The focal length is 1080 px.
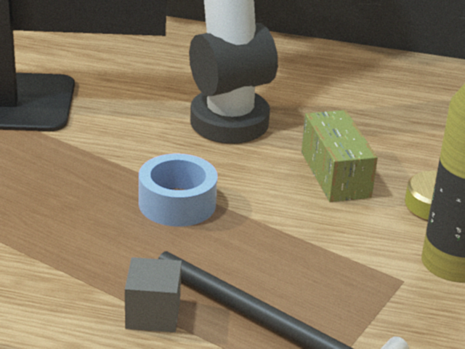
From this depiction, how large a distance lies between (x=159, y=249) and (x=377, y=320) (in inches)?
11.69

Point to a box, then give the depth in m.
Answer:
(338, 155), 1.491 m

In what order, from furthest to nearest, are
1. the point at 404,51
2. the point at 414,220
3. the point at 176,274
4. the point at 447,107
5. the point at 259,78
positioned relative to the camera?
the point at 404,51 > the point at 447,107 > the point at 259,78 > the point at 414,220 > the point at 176,274

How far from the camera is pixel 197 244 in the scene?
55.84 inches

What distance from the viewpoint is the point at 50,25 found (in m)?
1.627

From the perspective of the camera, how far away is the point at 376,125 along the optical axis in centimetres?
170.3

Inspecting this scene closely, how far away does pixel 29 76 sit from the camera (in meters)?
1.756

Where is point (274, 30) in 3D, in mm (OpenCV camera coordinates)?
(76, -262, 1963)

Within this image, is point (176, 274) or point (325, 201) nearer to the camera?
point (176, 274)

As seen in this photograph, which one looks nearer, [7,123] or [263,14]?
[7,123]

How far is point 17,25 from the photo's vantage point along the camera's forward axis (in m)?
1.625

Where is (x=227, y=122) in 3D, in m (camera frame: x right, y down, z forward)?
(-0.007, -0.078, 1.618)

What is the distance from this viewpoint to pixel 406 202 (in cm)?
151.1

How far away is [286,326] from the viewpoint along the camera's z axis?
1261 millimetres

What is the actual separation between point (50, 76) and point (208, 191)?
45.0cm

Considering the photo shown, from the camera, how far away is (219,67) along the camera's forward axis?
5.118 ft

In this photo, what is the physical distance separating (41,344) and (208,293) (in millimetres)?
211

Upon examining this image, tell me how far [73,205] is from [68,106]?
256mm
